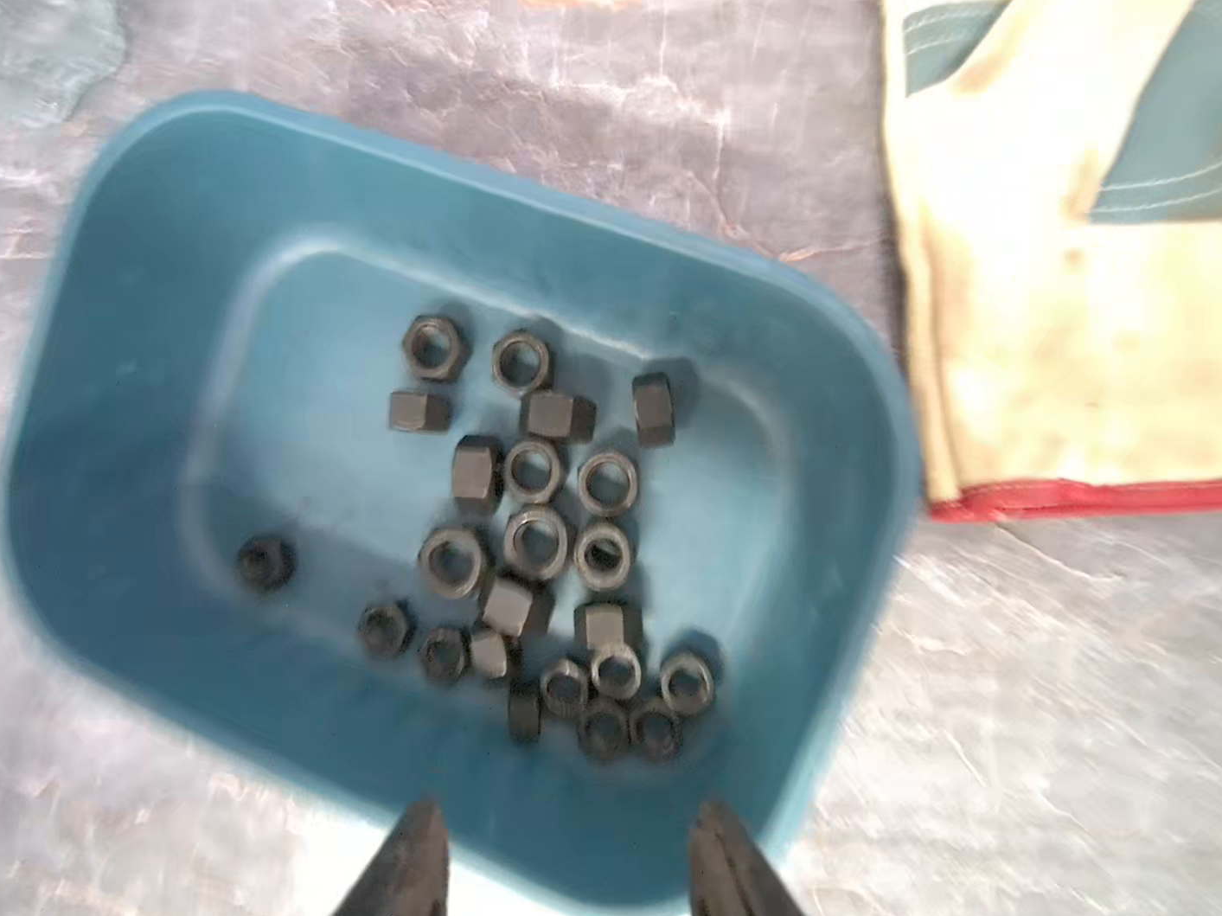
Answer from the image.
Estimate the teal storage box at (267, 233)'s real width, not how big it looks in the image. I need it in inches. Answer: About 9.3 in.
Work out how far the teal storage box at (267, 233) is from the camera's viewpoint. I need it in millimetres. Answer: About 213 mm.
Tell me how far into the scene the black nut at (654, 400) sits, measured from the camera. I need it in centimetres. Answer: About 18.8 cm.
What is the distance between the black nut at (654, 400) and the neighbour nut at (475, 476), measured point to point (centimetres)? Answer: About 6.3 cm.
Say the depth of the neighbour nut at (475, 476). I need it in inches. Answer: About 7.6 in.
